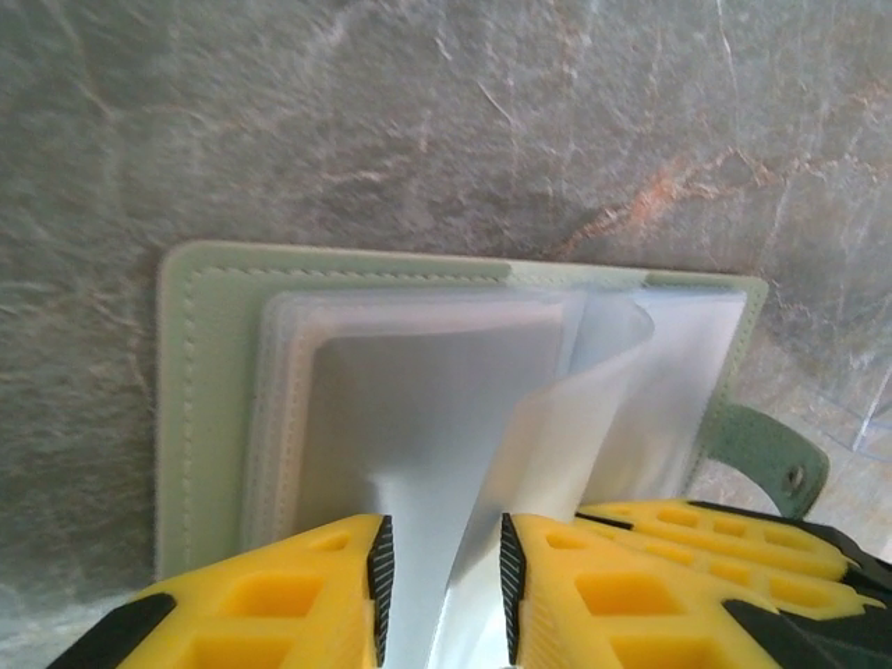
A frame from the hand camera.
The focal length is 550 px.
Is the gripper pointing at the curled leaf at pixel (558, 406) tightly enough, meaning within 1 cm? No
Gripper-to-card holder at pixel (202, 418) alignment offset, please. Left: 3.7 cm / up: 2.5 cm
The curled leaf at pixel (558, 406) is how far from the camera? 12.3 cm
